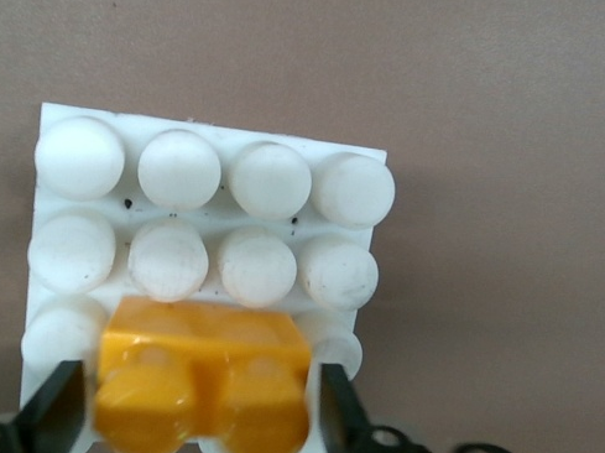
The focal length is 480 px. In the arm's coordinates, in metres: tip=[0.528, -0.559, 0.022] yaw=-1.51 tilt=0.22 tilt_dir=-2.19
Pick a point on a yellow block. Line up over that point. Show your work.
Yellow block: pixel (188, 369)
Spot straight below the gripper: (202, 379)
Error right in the image ≈ -0.006 m
Error up in the image ≈ 0.017 m
Image right, in the arm's axes = (cos(yaw), sin(yaw)) = (cos(-1.51), sin(-1.51)) = (0.061, -0.998)
Image up, in the arm's axes = (-sin(yaw), cos(yaw)) = (0.998, 0.061)
Move = error right × image right + error up × image up = -0.006 × (0.061, -0.998) + 0.017 × (0.998, 0.061) = (0.017, 0.007) m
Target = tip + move = (0.528, -0.559) + (0.017, 0.007) = (0.545, -0.552) m
Length of the move = √(0.017² + 0.007²) = 0.018 m
Lined up before the move (within 0.02 m)? 0.018 < 0.02, so yes
